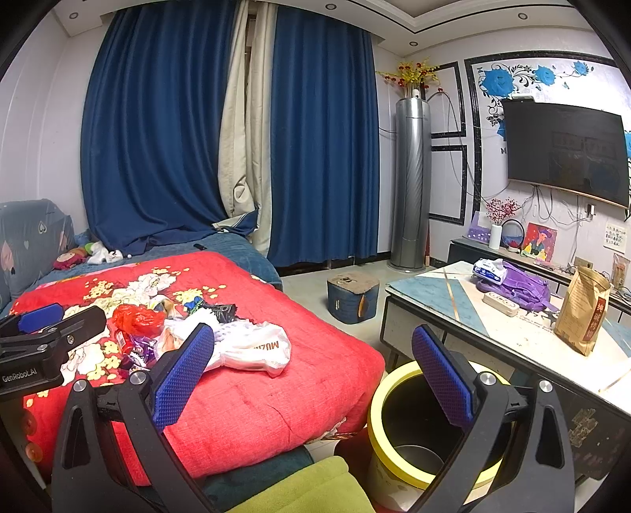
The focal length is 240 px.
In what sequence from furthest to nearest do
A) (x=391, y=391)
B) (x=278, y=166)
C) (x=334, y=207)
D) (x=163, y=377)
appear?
(x=334, y=207)
(x=278, y=166)
(x=391, y=391)
(x=163, y=377)

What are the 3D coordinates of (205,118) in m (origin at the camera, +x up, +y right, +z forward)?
(1.078, -0.830, 1.491)

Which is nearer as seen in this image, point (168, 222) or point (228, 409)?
point (228, 409)

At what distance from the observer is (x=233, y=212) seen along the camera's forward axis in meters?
1.72

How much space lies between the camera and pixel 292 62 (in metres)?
1.60

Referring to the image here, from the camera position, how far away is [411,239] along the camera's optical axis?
230.9cm

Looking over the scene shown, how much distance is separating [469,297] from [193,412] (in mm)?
968

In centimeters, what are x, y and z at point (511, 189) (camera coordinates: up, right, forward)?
(60.7, 172.2, 151.4)

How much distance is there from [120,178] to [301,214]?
1.51 meters

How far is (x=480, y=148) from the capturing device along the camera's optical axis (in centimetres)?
171.3

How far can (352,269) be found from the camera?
2.42 metres

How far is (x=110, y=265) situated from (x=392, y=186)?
2597mm

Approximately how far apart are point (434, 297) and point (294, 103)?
1840mm

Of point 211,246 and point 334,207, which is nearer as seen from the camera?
point 211,246

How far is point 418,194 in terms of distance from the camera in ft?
7.12

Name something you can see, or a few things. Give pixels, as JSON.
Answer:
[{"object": "black bin", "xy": [398, 410]}]

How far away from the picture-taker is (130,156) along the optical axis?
1249 mm

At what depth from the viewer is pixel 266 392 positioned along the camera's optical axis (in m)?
0.26
